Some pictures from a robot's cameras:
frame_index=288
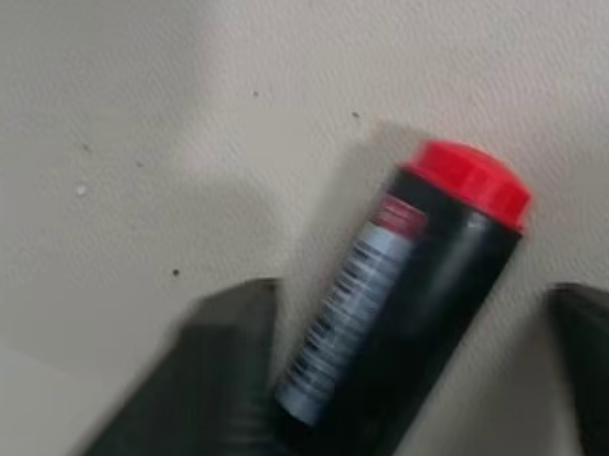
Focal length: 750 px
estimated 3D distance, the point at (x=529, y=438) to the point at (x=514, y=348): 0.013 metres
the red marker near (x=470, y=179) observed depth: 0.087 metres
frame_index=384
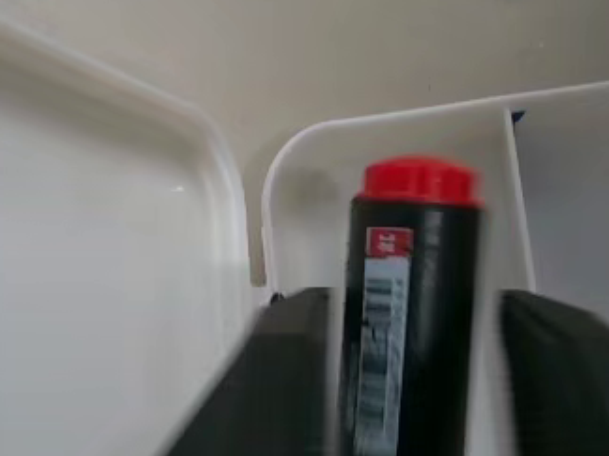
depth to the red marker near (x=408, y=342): 0.095 metres
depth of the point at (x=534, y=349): 0.083 metres
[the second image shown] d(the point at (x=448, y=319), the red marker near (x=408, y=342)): 0.006 metres
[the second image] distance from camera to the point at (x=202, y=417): 0.071 metres
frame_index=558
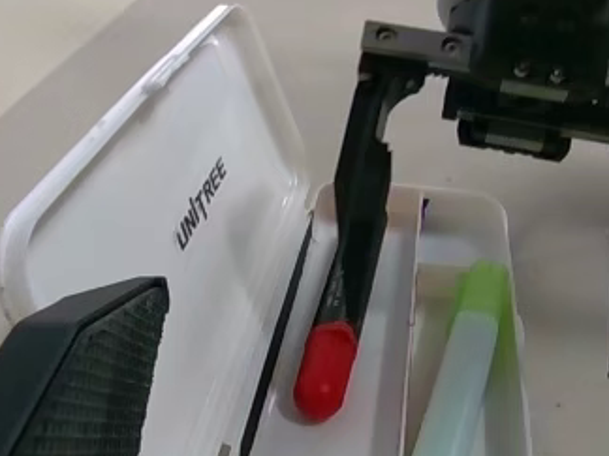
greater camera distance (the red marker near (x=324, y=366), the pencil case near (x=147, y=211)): The red marker
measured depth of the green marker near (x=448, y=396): 0.231 metres
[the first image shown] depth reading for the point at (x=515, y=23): 0.097 metres
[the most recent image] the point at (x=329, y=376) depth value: 0.237 metres
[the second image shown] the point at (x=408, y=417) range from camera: 0.094 metres
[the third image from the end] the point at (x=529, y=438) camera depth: 0.099 metres
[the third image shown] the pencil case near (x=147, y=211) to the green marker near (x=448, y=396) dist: 0.109 metres
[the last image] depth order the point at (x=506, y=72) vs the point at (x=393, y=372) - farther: The point at (x=393, y=372)
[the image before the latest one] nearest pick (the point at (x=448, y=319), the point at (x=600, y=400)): The point at (x=600, y=400)
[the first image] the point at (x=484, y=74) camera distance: 0.098 metres
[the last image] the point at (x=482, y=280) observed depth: 0.277 metres
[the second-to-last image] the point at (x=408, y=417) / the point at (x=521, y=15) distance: 0.122 metres
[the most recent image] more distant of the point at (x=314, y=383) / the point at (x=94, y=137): The point at (x=314, y=383)
